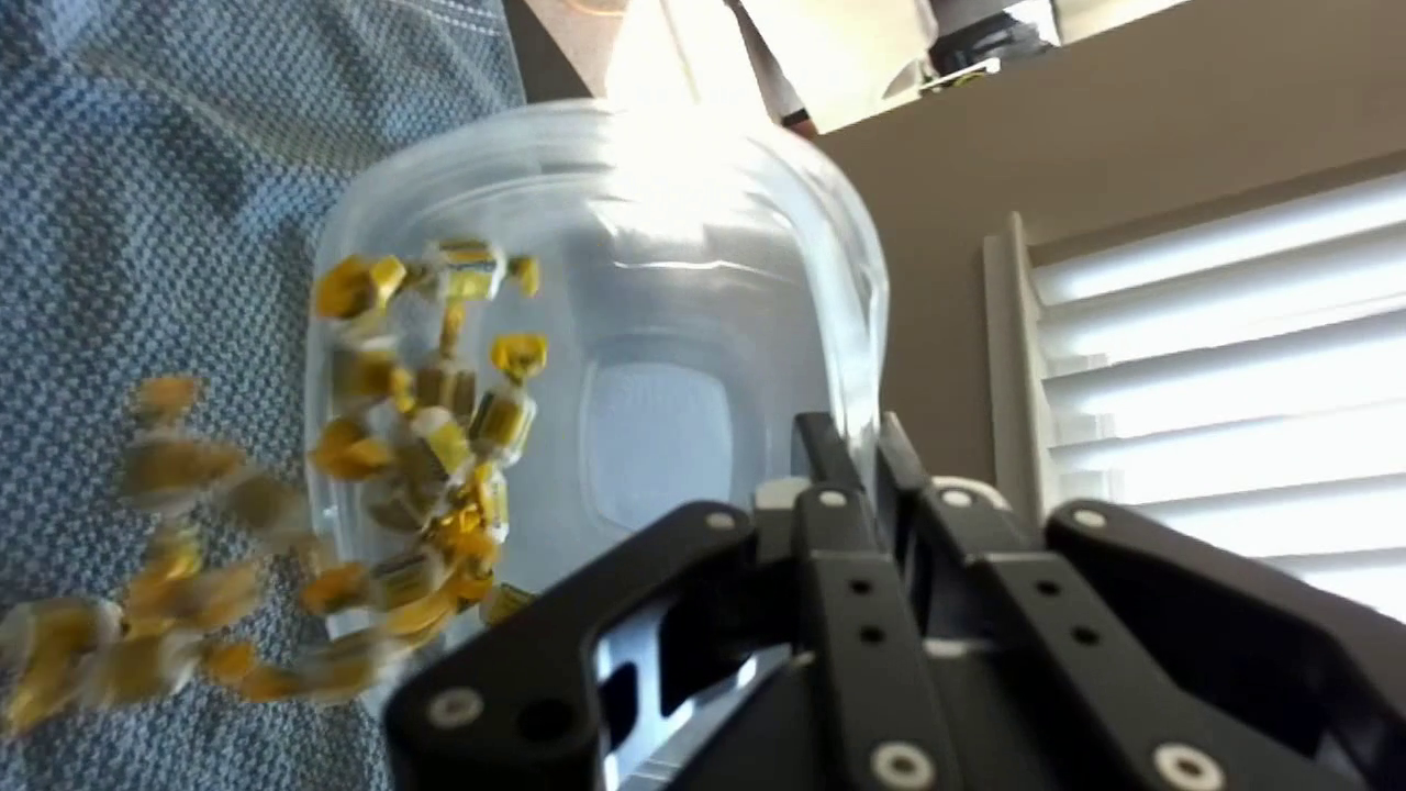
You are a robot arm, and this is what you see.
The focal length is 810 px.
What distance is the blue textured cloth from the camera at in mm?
around 267 mm

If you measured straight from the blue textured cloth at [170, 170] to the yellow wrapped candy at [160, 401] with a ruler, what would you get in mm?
around 81 mm

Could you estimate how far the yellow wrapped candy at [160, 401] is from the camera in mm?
around 244 mm

